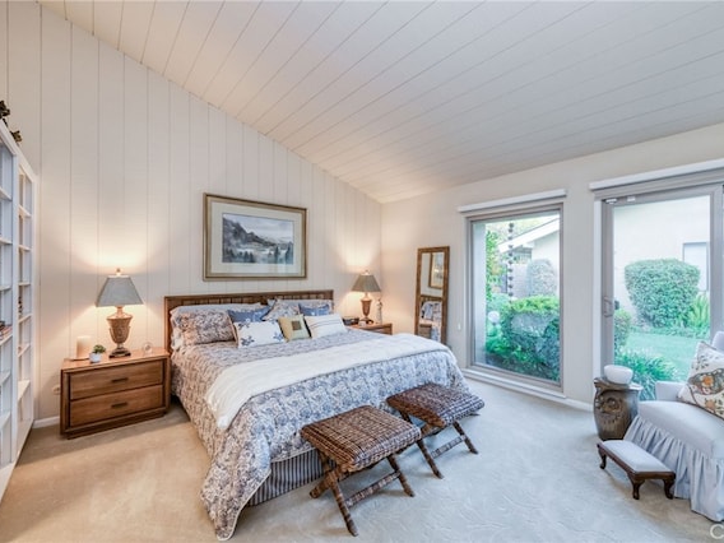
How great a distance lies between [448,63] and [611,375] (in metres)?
2.75

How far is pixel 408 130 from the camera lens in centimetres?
358

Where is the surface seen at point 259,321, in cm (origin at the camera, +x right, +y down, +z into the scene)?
(-103, 51, 365)

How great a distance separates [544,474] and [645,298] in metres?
1.92

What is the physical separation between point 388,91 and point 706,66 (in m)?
2.21

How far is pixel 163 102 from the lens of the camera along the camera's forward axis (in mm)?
3777

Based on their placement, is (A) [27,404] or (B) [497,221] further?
(B) [497,221]

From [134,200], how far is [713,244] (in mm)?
5173

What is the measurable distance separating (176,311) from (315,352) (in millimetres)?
1680

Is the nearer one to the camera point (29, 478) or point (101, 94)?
point (29, 478)

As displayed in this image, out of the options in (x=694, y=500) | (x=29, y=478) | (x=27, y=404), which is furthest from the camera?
(x=27, y=404)

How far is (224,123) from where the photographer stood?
4147 millimetres

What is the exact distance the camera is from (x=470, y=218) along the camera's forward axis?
4420 mm

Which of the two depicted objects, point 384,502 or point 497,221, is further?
point 497,221

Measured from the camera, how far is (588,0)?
197cm

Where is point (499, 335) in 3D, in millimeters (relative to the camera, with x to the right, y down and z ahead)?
(1730, 807, 4352)

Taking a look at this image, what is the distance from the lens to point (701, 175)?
8.68 ft

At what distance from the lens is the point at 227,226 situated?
4177 mm

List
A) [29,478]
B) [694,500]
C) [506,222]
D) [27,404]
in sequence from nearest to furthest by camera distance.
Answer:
[694,500] < [29,478] < [27,404] < [506,222]

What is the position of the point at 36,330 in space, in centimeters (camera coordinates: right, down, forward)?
(-278, 51, 319)

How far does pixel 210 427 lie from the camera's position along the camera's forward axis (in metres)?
2.54

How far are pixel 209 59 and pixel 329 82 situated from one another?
45.4 inches

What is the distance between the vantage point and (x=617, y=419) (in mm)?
2616
